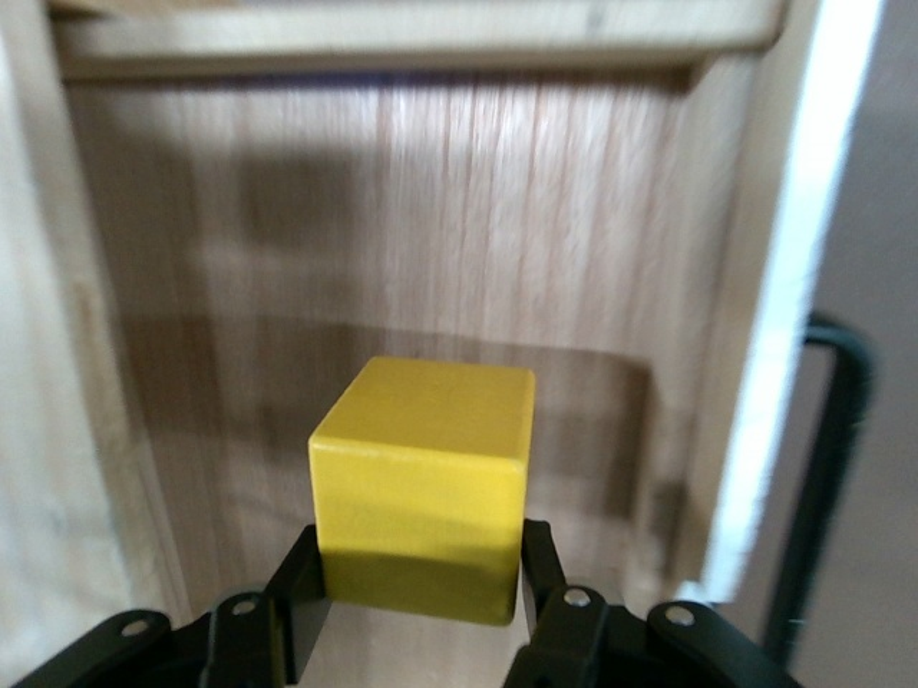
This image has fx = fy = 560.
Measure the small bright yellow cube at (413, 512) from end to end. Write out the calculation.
Physical span ≈ 6.8 cm
Edge pixels: (404, 610), (427, 361)
Span in the image = √((427 - 404)² + (610 - 361)²) = 250 px
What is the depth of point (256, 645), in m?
0.097
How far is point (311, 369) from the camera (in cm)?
22.3
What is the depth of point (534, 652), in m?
0.090
